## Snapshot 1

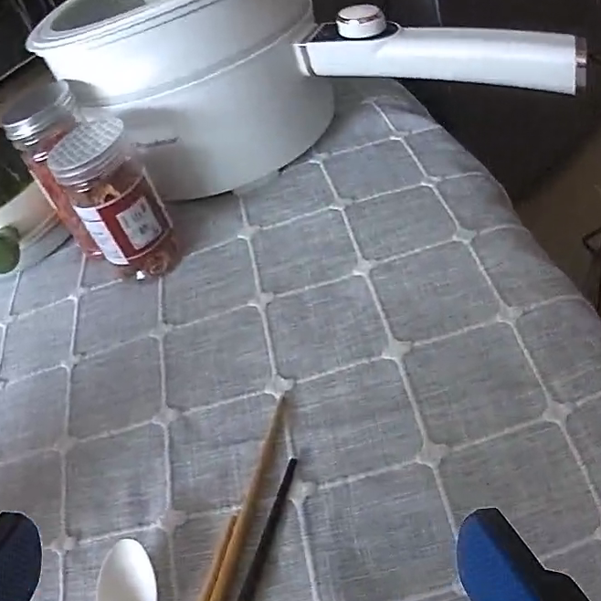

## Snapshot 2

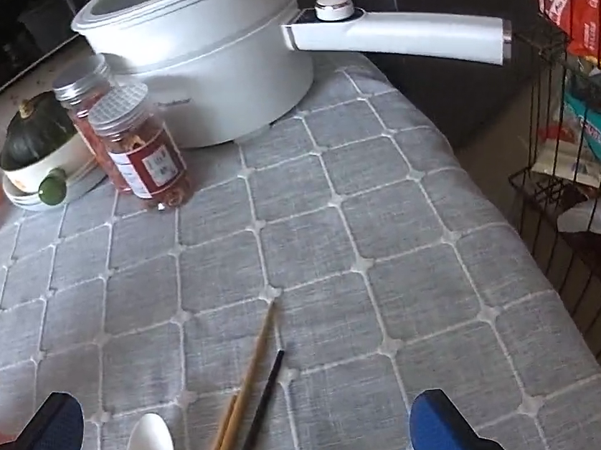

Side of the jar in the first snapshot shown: left.
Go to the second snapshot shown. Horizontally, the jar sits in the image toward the left.
